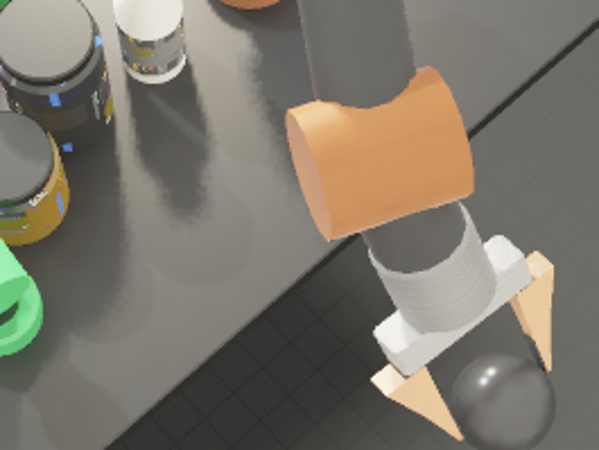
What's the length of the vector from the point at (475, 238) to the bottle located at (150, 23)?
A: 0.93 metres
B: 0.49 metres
B: 0.49 metres
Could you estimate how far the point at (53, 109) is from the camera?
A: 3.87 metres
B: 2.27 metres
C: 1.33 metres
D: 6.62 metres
C: 1.33 metres
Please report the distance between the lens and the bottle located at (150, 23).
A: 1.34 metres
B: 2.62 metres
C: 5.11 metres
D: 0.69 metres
A: 1.34 metres
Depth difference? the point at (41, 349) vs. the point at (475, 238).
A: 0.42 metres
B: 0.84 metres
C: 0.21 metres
A: 0.42 metres
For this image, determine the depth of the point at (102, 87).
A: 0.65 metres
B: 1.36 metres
B: 1.36 metres
